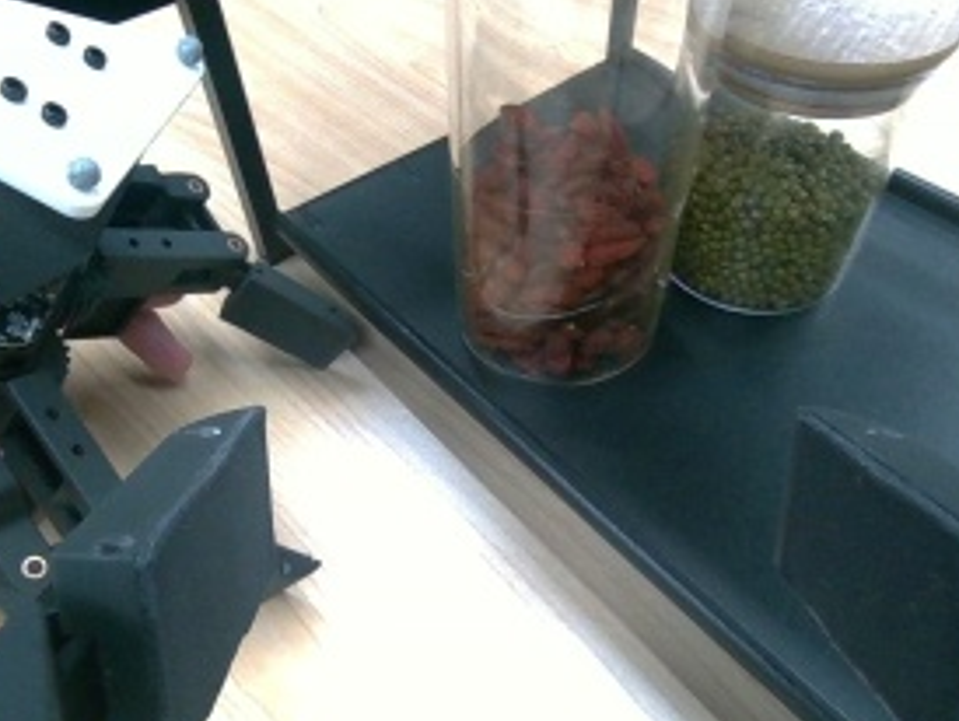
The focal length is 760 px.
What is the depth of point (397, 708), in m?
0.189
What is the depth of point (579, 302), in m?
0.207
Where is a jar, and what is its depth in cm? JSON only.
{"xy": [572, 113], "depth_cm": 16.8}
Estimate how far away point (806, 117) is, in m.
0.199
